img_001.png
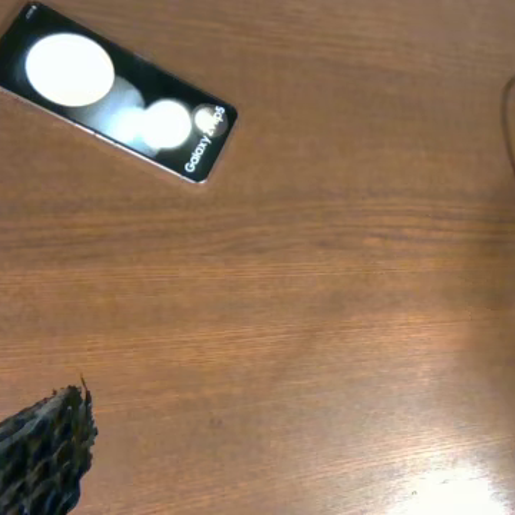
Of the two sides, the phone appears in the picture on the left.
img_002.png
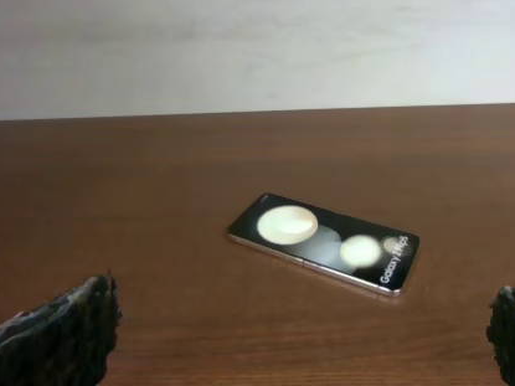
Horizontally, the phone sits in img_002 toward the right.
